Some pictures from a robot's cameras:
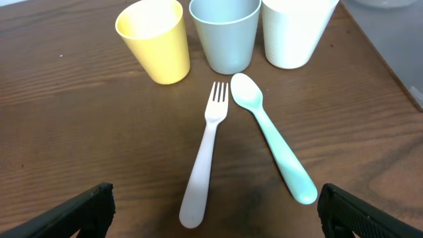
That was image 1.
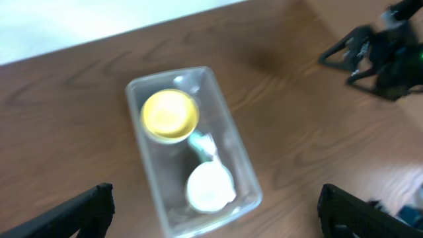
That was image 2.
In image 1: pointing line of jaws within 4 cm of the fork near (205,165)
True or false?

false

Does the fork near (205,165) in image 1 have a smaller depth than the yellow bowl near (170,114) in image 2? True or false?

true

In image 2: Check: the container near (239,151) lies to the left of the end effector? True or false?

false

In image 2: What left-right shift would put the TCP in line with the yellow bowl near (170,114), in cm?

left 9.6 cm

